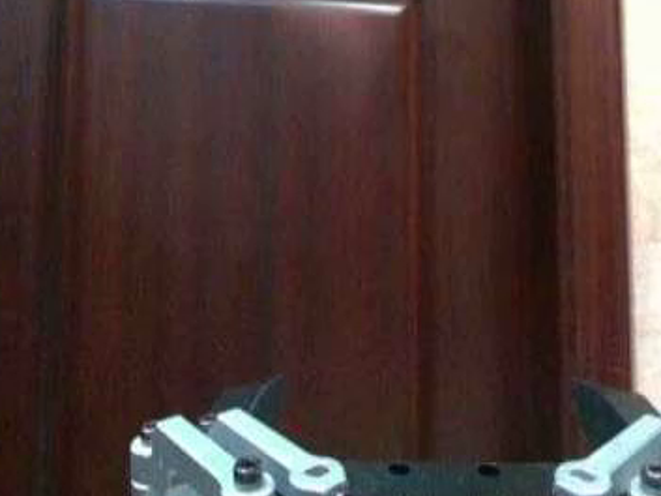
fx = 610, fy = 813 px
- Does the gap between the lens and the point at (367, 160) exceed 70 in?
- no
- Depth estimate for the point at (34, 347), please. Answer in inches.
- ~28.5 in
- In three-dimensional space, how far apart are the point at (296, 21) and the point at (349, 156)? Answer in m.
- ~0.141 m
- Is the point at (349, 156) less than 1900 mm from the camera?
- yes
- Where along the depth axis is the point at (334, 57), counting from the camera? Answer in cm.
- ~75.3 cm
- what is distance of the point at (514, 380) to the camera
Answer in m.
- ~0.755 m
